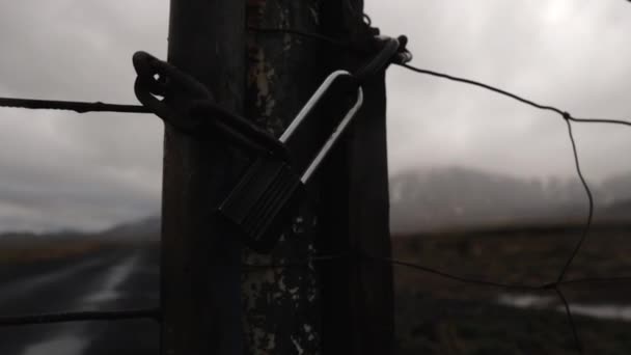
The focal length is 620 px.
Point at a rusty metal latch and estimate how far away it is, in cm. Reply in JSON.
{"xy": [269, 154], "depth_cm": 28.6}
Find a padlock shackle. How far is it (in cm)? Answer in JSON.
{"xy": [333, 138], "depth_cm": 32.8}
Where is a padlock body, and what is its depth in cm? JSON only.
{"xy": [263, 202], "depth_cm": 28.4}
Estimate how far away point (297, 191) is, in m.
0.291
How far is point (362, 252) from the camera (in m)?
0.359
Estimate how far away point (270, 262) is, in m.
0.327
